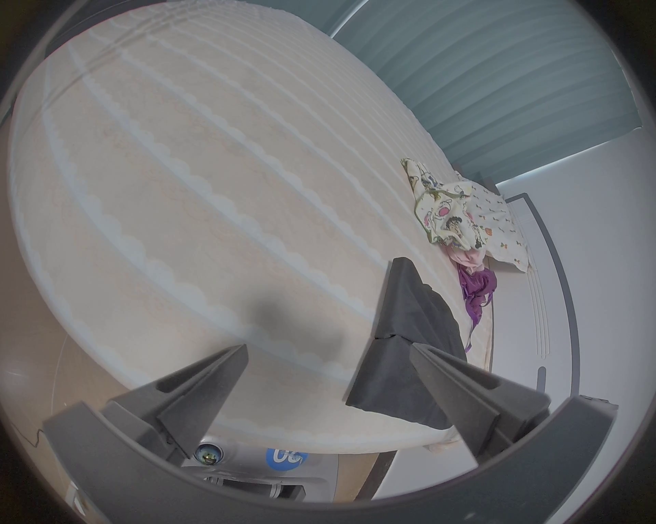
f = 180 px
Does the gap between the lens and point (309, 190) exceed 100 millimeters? yes
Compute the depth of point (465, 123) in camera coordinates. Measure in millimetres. 905
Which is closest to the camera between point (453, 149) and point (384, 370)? point (384, 370)
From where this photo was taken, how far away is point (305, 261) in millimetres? 173
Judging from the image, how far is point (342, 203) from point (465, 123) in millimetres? 1579
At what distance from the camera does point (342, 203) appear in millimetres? 223
